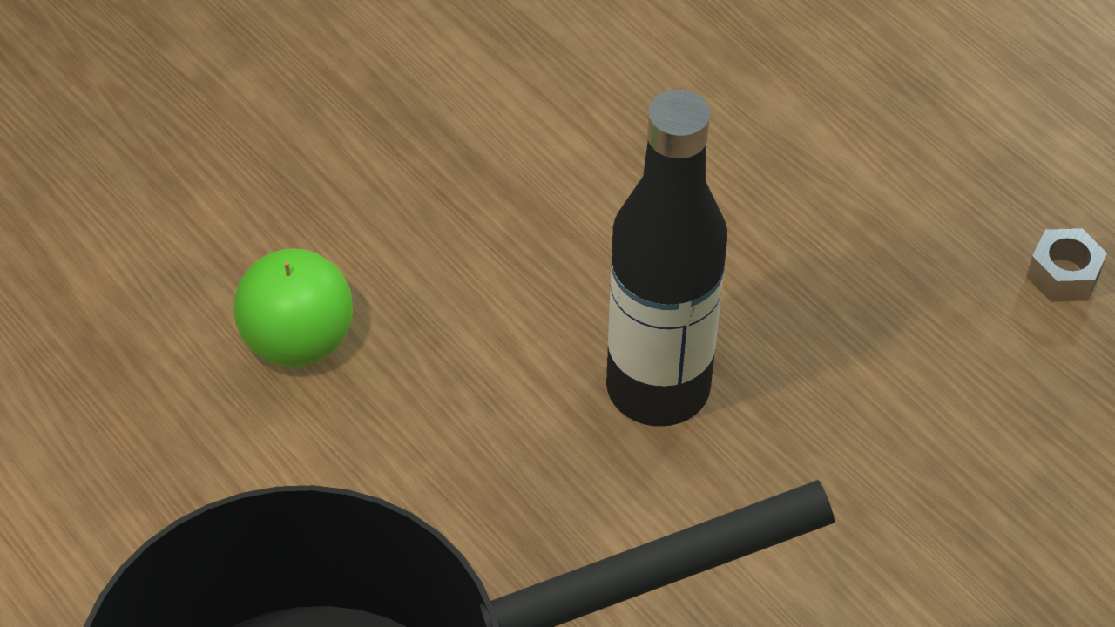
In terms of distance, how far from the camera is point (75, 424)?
1214 millimetres

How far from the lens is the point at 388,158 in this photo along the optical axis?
1334 millimetres

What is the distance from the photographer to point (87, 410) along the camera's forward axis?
1.220m

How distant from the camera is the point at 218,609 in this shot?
1.115 m

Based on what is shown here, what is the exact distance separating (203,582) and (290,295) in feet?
0.597

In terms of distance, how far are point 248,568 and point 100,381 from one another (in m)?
0.191

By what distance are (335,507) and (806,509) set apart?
23.2 centimetres

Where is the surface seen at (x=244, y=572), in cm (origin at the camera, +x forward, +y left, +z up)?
(110.2, 16.0, -13.3)

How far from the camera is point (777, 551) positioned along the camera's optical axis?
116.8 cm

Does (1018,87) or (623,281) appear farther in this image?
(1018,87)

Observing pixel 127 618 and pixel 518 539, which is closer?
pixel 127 618

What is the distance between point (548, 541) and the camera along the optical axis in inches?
46.11

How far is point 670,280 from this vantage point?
1.108 meters

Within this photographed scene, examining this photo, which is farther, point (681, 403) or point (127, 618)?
point (681, 403)

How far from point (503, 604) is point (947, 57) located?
0.552 meters

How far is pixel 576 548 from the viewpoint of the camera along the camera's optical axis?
1.169 metres

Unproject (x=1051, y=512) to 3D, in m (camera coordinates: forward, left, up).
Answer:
(1.184, -0.272, -0.109)

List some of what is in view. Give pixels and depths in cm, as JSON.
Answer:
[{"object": "nut", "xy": [1072, 252], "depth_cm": 128.1}]
